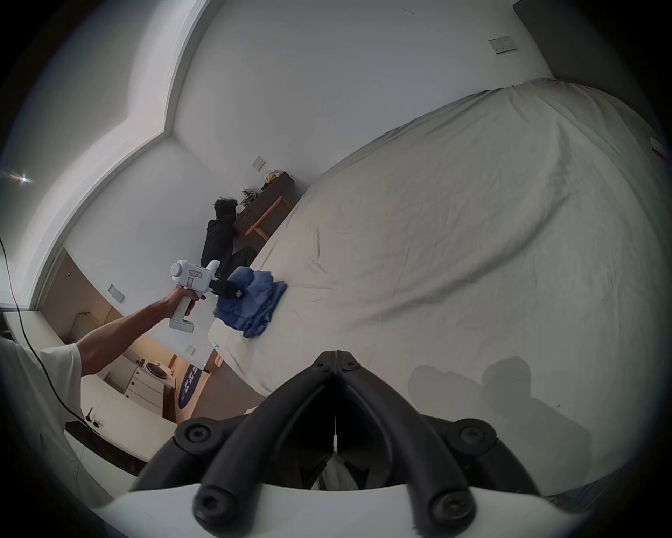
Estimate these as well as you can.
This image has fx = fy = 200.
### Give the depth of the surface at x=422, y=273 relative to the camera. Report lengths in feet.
0.9 feet or so.

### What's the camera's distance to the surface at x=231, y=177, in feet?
Close to 6.4 feet.

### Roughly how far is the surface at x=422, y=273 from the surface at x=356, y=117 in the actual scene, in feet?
~4.4 feet

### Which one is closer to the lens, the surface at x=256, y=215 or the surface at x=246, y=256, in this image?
That would be the surface at x=256, y=215.

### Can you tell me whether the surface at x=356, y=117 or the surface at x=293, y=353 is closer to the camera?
That's the surface at x=293, y=353.

